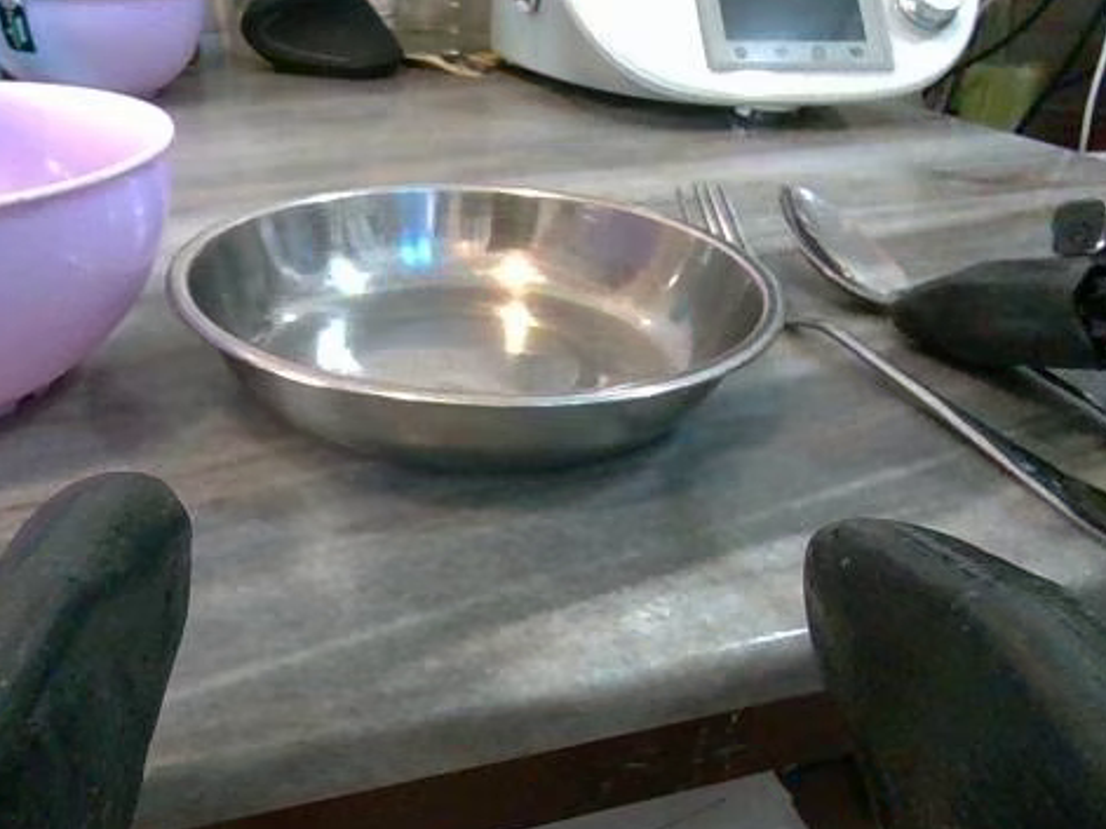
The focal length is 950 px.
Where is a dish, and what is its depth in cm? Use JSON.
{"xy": [473, 318], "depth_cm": 28.5}
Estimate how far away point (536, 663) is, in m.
0.172
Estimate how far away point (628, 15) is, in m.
0.527
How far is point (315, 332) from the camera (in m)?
0.269
